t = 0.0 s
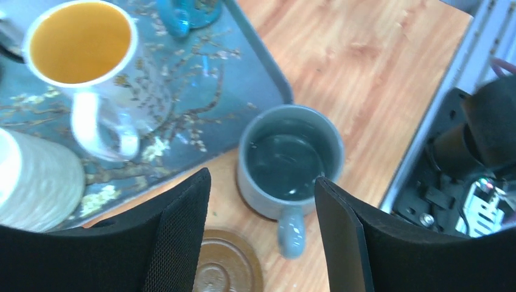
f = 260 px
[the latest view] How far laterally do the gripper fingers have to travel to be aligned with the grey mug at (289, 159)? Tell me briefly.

Roughly 1.2 inches to the right for the grey mug at (289, 159).

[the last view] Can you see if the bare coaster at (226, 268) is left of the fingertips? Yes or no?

yes

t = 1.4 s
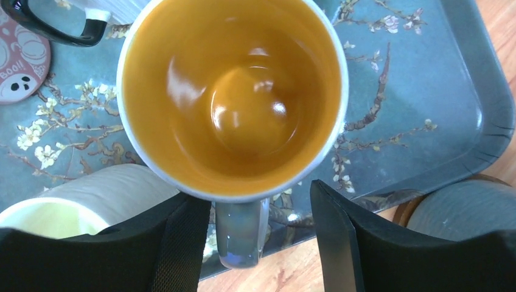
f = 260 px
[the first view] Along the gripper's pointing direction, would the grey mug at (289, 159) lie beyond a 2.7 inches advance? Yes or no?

yes

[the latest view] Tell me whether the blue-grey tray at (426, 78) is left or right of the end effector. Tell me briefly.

Right for the blue-grey tray at (426, 78).

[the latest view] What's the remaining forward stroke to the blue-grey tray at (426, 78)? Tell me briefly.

Something like 3.8 inches.

